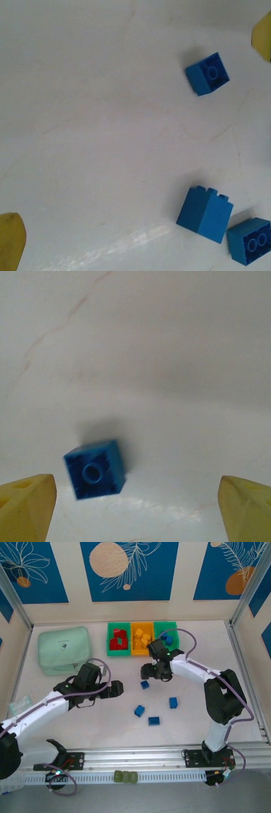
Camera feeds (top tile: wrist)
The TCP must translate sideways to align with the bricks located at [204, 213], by 5.0 cm to the right.
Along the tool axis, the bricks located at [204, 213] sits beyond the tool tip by 10.0 cm.
